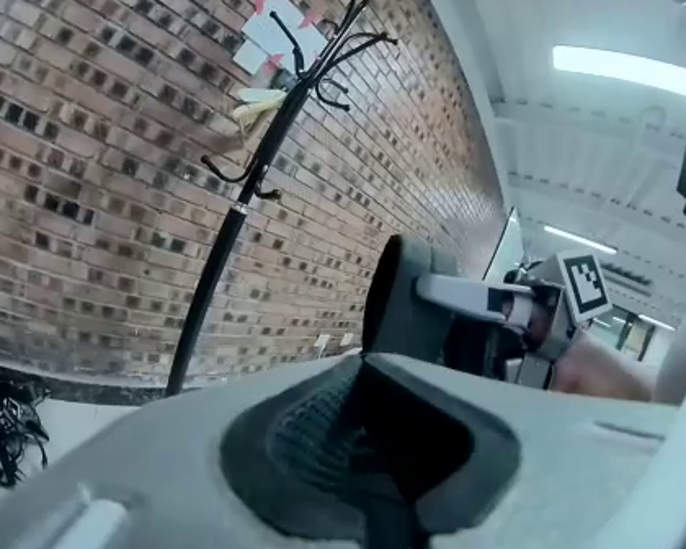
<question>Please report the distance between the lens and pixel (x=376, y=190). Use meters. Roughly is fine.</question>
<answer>Estimated at 1.27 meters.</answer>
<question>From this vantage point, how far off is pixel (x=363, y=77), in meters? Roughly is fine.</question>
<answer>Looks like 0.89 meters.</answer>
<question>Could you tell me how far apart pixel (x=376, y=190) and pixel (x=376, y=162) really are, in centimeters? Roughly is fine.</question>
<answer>15 centimeters</answer>
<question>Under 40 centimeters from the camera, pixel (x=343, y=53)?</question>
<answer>No</answer>
